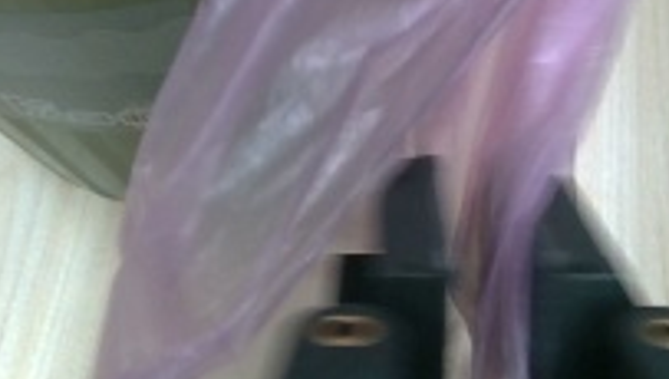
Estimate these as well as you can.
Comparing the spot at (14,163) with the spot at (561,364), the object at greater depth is the spot at (14,163).
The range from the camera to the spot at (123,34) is 12.8 centimetres.
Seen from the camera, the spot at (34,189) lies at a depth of 24.9 centimetres.
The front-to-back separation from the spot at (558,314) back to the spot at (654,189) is 16.5 centimetres.
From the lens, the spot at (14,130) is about 19.4 centimetres away.
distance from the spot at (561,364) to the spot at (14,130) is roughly 16.5 centimetres
